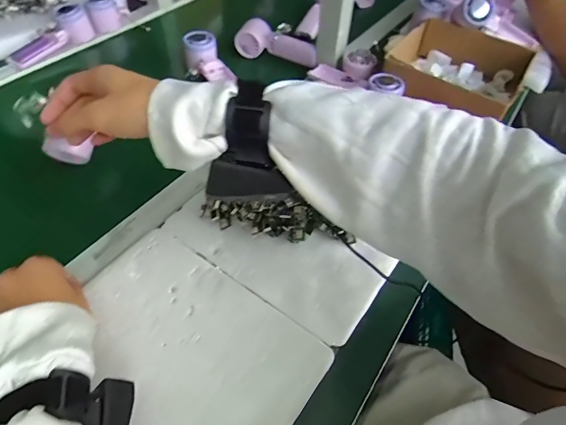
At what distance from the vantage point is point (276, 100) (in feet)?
1.00

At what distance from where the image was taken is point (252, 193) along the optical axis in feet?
1.07

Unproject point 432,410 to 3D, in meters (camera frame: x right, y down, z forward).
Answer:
(0.180, 0.239, 0.471)

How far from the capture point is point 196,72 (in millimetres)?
645

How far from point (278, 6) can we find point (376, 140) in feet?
3.12

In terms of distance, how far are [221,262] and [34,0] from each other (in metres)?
0.69

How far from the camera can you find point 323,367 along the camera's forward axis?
37.1cm

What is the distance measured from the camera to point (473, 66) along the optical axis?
0.68 meters

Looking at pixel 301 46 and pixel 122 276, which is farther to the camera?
pixel 301 46

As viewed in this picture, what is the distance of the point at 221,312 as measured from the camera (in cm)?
39.7

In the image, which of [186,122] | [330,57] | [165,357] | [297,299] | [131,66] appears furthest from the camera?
[131,66]

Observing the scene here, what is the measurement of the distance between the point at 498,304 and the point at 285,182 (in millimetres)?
186

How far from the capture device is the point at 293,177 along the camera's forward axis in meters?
0.32

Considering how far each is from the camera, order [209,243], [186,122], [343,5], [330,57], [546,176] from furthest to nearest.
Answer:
[330,57] → [343,5] → [209,243] → [186,122] → [546,176]

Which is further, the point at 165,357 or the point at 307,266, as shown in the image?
the point at 307,266

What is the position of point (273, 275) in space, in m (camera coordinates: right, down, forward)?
(-0.010, 0.069, 0.429)

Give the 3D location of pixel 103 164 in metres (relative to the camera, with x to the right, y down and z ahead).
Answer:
(-0.261, -0.070, 0.565)

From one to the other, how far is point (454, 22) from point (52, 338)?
0.78m

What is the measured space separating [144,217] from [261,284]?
0.17 meters

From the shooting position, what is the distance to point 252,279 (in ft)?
1.39

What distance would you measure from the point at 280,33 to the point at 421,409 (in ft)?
2.05

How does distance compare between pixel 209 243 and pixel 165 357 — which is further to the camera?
pixel 209 243

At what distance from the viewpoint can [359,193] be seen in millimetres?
304
